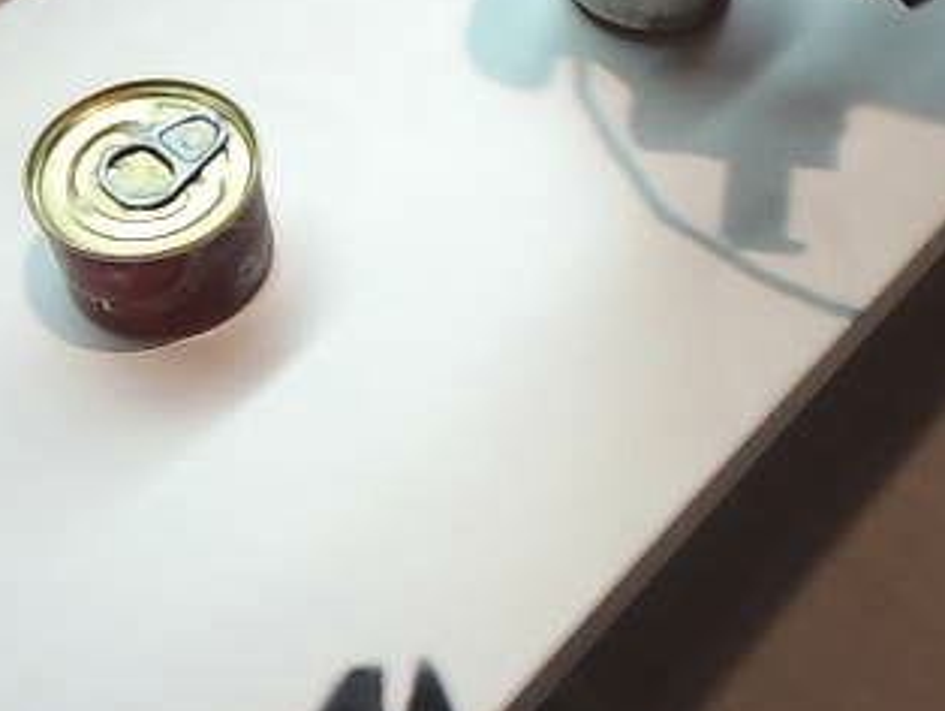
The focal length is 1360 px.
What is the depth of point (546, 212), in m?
0.365
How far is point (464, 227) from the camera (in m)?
0.362
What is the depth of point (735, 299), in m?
0.350
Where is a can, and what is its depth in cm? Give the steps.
Location: (142, 173)
Opposite edges: (105, 91), (213, 324)
Size in pixels = sqrt((213 - 105)**2 + (324 - 91)**2) = 257 px
Actual size ~ 6.2 cm
Distance from the camera = focal length * actual size / size in pixels = 1360 * 6.2 / 257 = 32.8 cm
